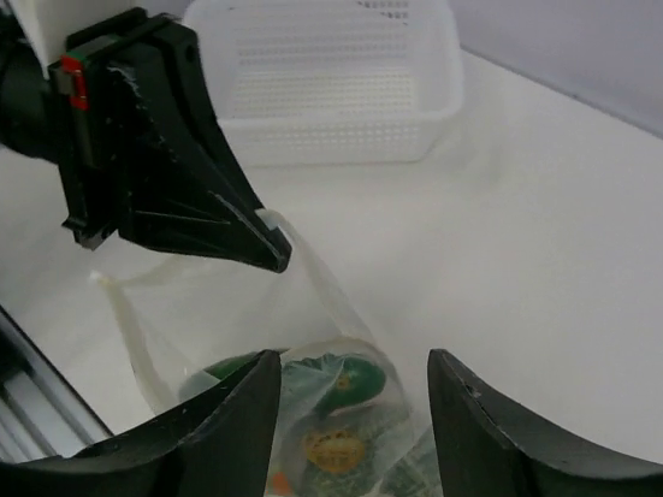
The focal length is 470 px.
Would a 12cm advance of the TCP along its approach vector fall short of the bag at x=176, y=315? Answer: yes
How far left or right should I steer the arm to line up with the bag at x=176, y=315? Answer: Roughly 19.8cm to the left for the bag at x=176, y=315.
